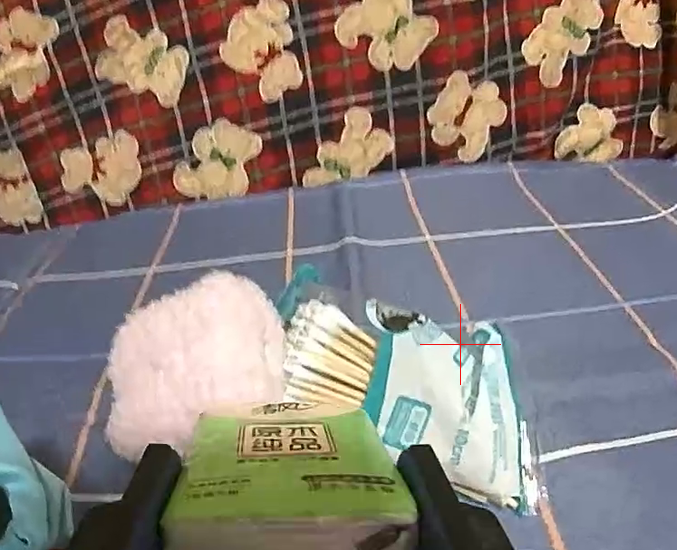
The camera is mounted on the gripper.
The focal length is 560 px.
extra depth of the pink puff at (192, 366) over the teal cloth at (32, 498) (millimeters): 51
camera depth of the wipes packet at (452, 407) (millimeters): 176
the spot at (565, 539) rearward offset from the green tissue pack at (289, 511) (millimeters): 63
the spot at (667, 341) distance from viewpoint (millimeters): 236
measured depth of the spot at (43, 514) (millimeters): 127
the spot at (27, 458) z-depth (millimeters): 135
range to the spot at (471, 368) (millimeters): 187
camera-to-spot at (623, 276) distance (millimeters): 288
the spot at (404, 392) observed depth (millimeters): 186
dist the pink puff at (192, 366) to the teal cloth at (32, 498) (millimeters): 69
